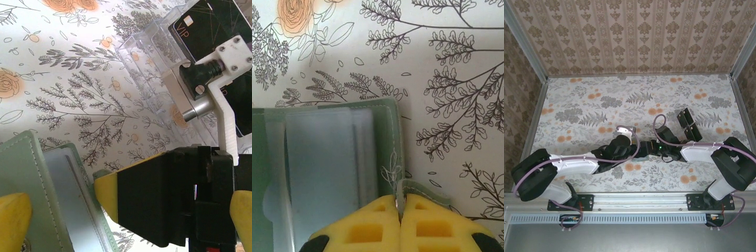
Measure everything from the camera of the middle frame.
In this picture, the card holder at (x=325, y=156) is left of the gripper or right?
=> left
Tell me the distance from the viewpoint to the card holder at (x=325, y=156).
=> 10.9 centimetres
